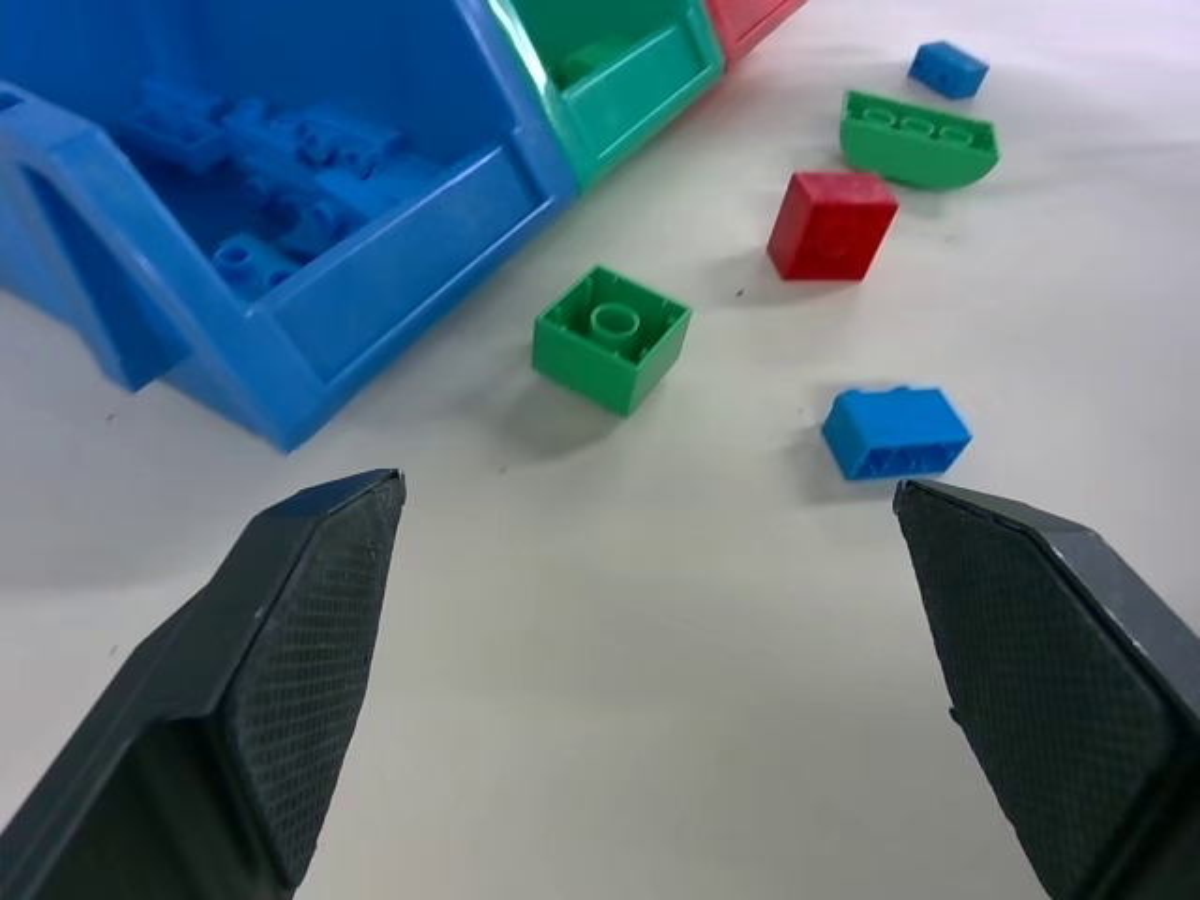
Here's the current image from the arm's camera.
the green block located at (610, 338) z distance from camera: 19.8 cm
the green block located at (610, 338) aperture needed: 3.6 cm
